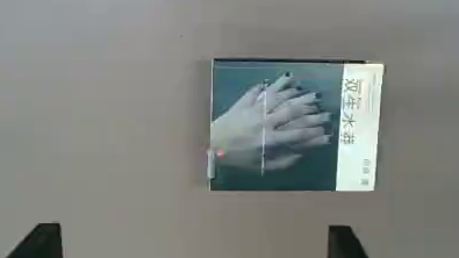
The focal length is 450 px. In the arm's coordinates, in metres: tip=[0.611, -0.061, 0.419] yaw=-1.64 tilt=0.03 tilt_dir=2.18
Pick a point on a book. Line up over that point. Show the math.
Book: at (298, 124)
Where the gripper would land: (226, 81)
Error right in the picture ≈ 0.087 m
Error up in the picture ≈ -0.055 m
Picture right, in the arm's axes = (cos(yaw), sin(yaw)) = (cos(-1.64), sin(-1.64)) = (-0.069, -0.998)
Picture up, in the arm's axes = (-sin(yaw), cos(yaw)) = (0.998, -0.069)
Move = error right * picture right + error up * picture up = 0.087 * (-0.069, -0.998) + (-0.055) * (0.998, -0.069) = (-0.061, -0.083) m
Target = tip + move = (0.611, -0.061) + (-0.061, -0.083) = (0.550, -0.144) m
Distance to move = sqrt((-0.061)^2 + (-0.083)^2) = 0.103 m
Lined up already (within 0.02 m)? 0.103 >= 0.02, so no
